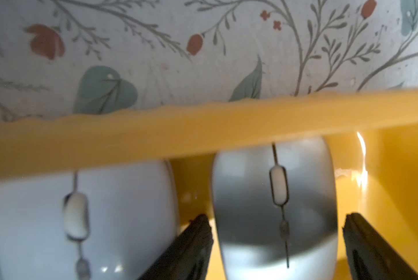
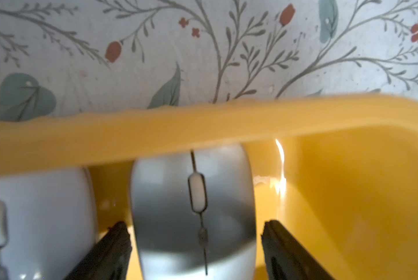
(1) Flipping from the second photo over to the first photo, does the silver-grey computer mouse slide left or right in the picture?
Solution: right
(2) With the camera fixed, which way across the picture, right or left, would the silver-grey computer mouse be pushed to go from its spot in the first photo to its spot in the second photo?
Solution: left
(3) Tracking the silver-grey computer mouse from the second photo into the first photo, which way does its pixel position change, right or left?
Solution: right
